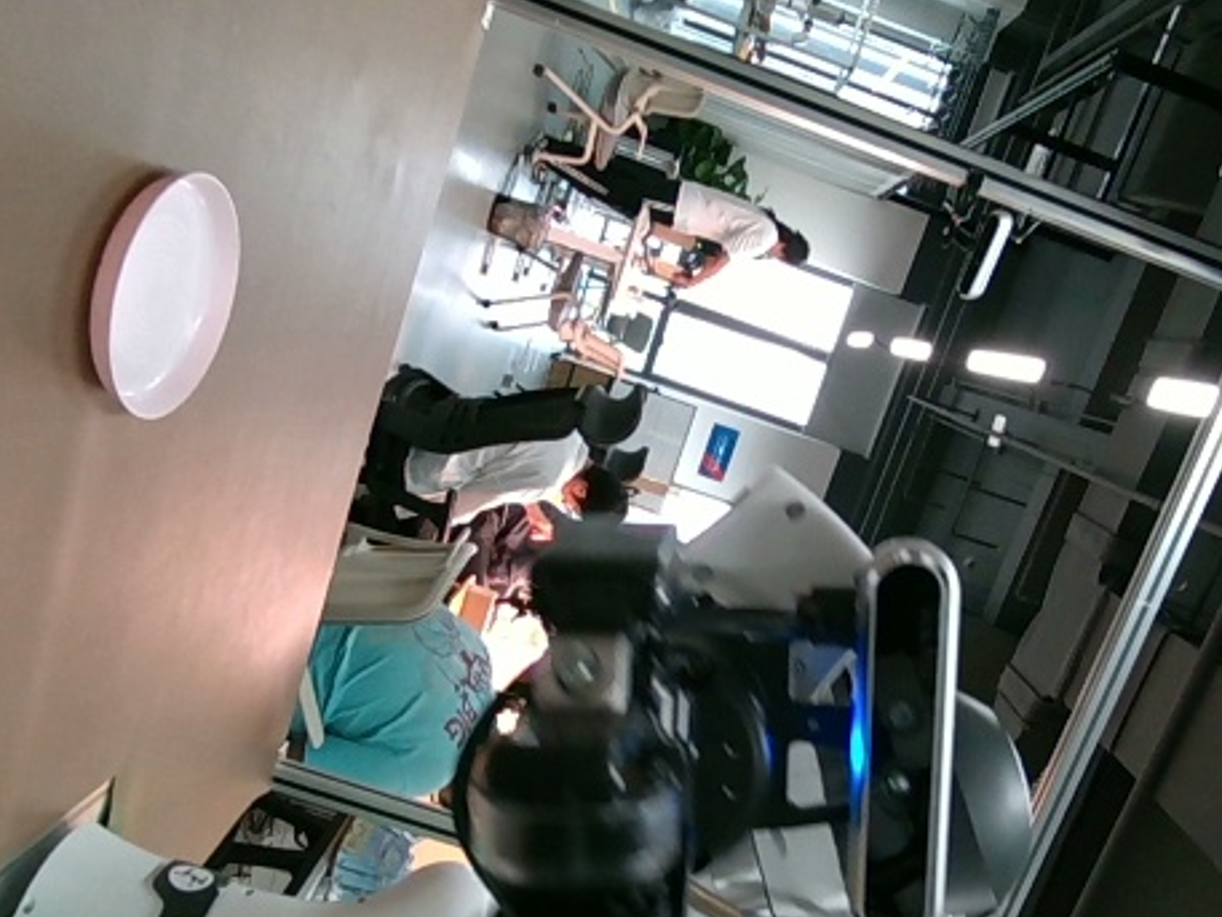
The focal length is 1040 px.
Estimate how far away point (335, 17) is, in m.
0.884
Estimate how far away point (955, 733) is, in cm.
29.6
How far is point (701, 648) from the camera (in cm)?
26.1
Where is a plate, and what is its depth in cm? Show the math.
Pixel: (172, 257)
Endpoints: (133, 413), (193, 174)
Span in the image = √((193 − 133)² + (413 − 174)²) = 246 px
Actual span ≈ 17.4 cm
Distance from the camera = focal length × actual span / span in the image = 1040 × 17.4 / 246 = 73.6 cm
